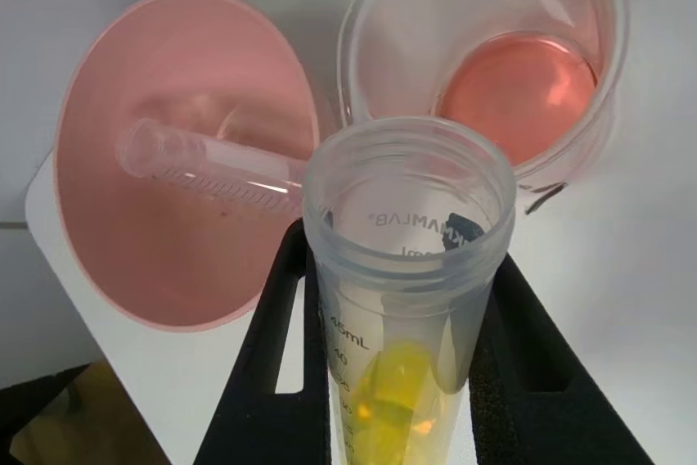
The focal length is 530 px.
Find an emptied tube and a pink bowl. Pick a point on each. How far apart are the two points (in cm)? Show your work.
Emptied tube: pixel (233, 172), depth ≈ 26.5 cm
Pink bowl: pixel (193, 57), depth ≈ 26.6 cm
Offset in the image plane ≈ 6.2 cm
Depth offset = 26.6 − 26.5 = 0.1 cm
Distance = √(offset in the image plane² + depth offset²) = √(6.2² + 0.1²) = 6.2 cm
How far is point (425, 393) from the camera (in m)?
0.106
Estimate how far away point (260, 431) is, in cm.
7.2
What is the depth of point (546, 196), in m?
0.240
